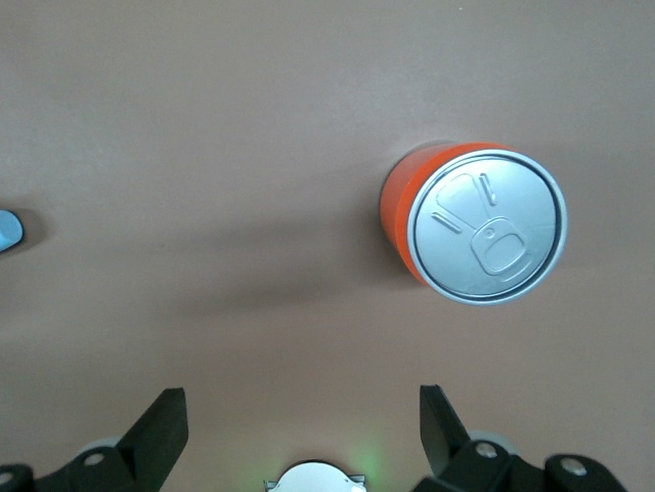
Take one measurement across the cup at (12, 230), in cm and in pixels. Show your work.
True size: about 5.6 cm
Edge pixels: (12, 212), (12, 248)
Size in pixels = 248 - 212 = 36 px
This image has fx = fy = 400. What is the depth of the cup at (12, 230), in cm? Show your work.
Depth = focal length * true size / size in pixels = 400 * 5.6 / 36 = 62.2 cm
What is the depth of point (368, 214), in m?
0.615
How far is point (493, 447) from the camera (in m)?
0.102
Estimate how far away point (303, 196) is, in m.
0.611
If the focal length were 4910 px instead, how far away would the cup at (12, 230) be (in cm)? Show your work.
Depth = focal length * true size / size in pixels = 4910 * 5.6 / 36 = 763.8 cm
